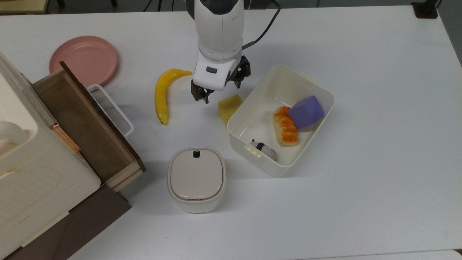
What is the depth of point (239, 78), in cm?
77.2
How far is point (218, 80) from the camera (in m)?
0.617
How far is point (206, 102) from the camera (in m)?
0.809
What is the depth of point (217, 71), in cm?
61.8
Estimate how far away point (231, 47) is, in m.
0.588
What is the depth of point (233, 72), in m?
0.689
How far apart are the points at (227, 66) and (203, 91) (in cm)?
17.2
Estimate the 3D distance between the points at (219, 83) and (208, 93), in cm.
15.4
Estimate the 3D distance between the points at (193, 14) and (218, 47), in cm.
7.9
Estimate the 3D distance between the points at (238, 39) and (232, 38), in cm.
2.2
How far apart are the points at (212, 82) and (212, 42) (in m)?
0.084
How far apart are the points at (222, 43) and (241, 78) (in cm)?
23.3
